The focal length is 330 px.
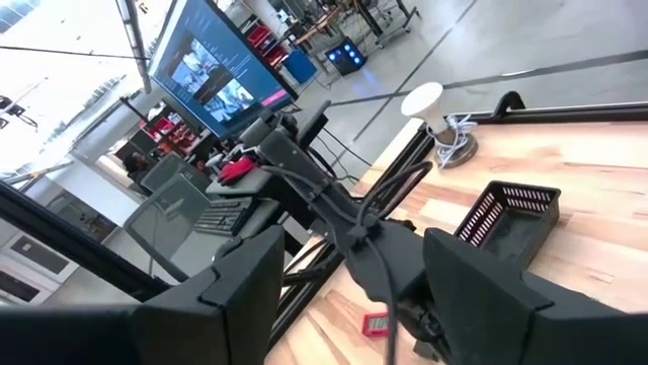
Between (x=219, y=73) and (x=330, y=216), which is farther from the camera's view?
(x=219, y=73)

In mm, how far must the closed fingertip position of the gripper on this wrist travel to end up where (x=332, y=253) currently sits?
688

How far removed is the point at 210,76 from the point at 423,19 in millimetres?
4510

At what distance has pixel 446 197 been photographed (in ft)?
2.26

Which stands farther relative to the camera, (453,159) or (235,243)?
(235,243)

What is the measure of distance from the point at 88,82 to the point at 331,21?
11.506 feet

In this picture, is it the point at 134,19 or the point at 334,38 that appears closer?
the point at 134,19

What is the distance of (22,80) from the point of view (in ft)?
12.65

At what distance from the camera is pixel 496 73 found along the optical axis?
2.67 m

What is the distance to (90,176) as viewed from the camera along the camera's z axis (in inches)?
180.26

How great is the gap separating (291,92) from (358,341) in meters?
0.72

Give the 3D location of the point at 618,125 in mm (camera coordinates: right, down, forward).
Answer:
(481, -96, 534)

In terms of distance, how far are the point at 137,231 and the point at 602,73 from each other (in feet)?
9.45

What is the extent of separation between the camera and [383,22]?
5.28 meters

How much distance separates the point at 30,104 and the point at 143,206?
3.53 meters

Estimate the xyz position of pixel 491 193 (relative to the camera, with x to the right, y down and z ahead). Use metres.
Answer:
(0.282, 0.016, 0.554)

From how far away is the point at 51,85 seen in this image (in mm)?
4059

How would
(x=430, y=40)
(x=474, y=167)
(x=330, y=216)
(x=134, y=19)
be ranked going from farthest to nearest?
1. (x=430, y=40)
2. (x=134, y=19)
3. (x=474, y=167)
4. (x=330, y=216)

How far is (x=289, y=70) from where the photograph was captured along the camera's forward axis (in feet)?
18.12

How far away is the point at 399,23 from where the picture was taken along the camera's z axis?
5.00m

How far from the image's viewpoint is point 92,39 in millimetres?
3754

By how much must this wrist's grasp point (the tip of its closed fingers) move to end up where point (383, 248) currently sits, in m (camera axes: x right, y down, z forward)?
(0.039, 0.036, 0.169)

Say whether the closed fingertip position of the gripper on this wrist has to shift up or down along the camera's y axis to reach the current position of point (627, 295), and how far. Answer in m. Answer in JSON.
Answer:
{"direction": "down", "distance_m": 0.110}

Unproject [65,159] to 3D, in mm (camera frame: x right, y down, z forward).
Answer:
(-3515, -328, 4421)

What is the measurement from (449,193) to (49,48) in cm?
466.3

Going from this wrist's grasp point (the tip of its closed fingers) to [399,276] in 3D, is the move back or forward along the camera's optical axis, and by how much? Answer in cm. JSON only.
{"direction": "forward", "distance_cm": 16.9}

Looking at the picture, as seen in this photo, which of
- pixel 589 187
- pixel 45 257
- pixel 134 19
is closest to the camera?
pixel 589 187
